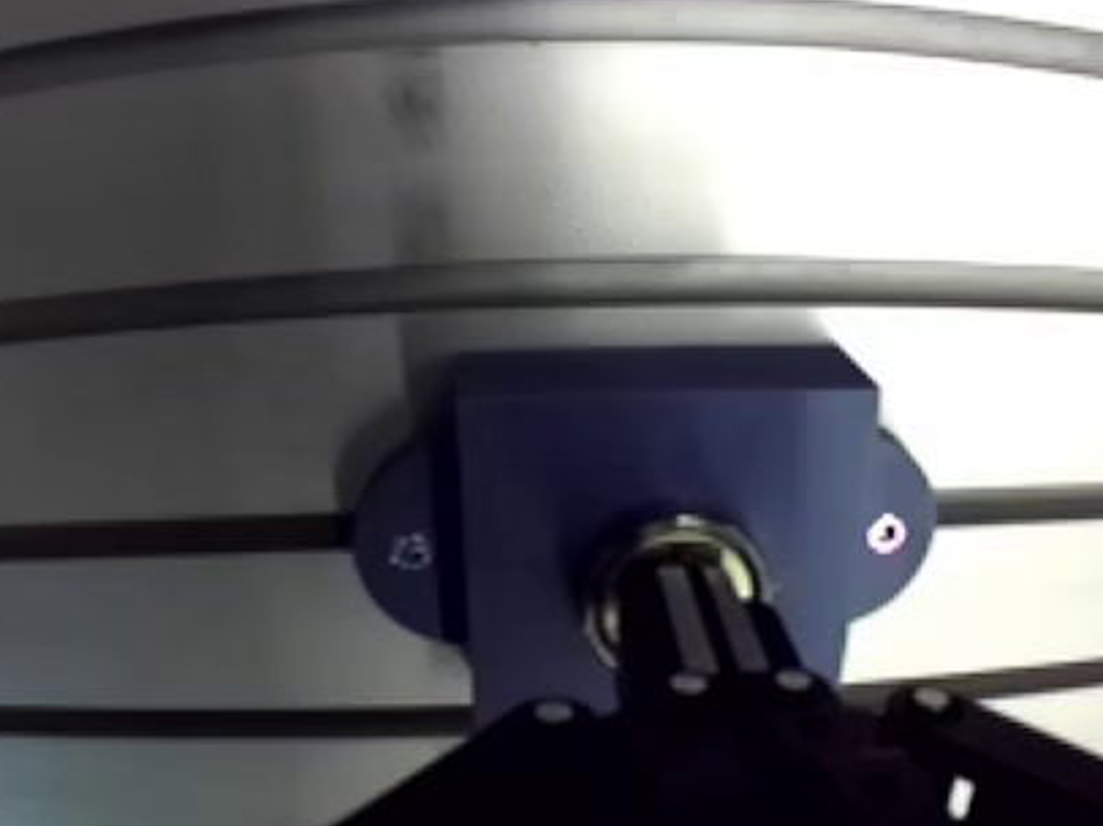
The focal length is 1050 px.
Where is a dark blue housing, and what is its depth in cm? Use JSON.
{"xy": [544, 465], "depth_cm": 17.9}
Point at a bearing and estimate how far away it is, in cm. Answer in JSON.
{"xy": [631, 552], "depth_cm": 17.9}
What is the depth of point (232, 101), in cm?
17.2
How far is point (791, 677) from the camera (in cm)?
13.8
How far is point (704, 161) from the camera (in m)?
0.18
